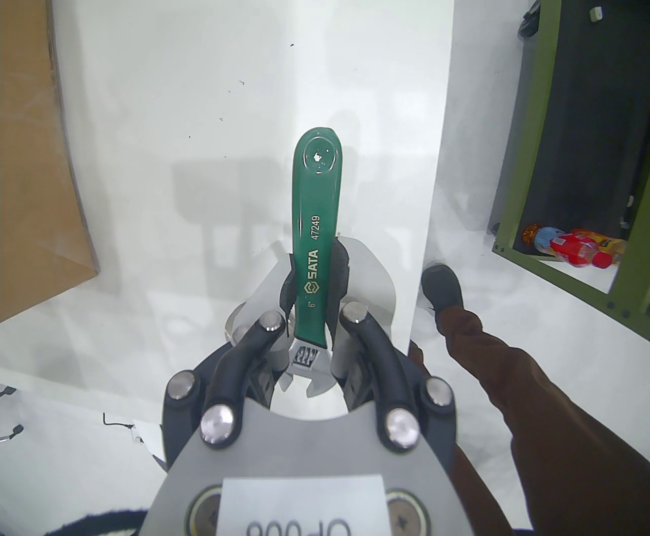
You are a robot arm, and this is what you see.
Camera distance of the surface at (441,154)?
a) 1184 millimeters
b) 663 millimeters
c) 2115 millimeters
b
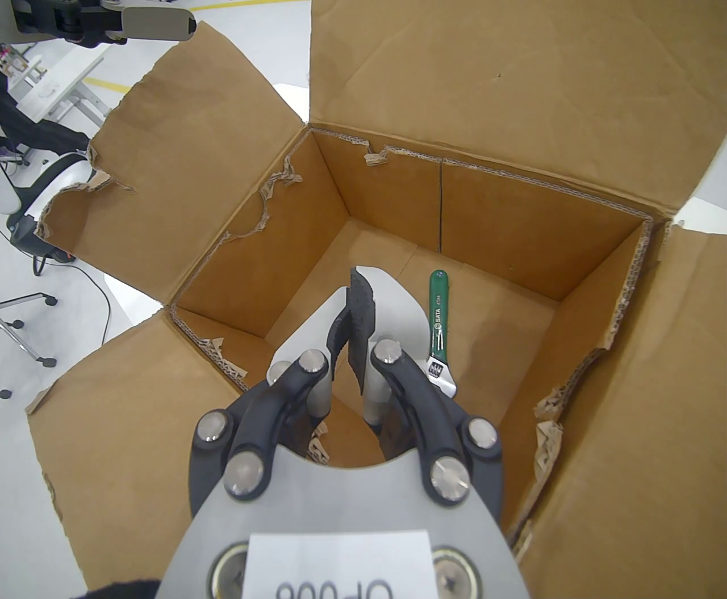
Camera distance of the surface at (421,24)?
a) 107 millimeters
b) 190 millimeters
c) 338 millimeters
b
